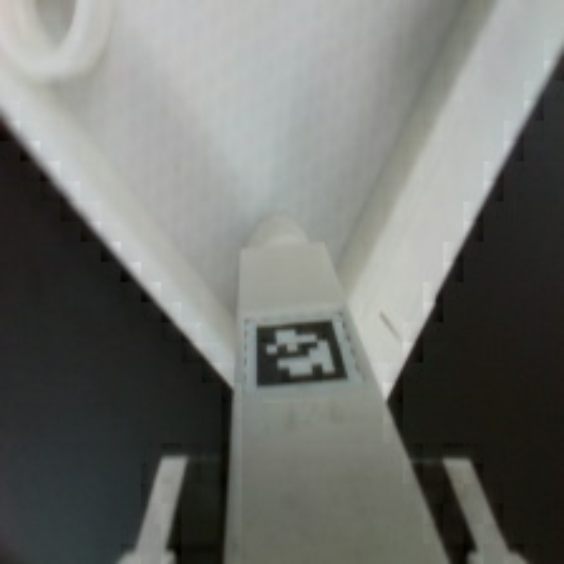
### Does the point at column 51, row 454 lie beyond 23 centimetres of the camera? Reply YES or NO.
NO

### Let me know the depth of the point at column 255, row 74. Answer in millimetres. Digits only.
163

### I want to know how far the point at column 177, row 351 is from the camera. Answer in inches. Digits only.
7.0

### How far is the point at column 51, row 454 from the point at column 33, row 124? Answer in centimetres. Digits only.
8.9

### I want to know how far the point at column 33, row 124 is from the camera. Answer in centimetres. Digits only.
13.3

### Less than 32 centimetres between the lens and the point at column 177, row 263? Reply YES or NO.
YES

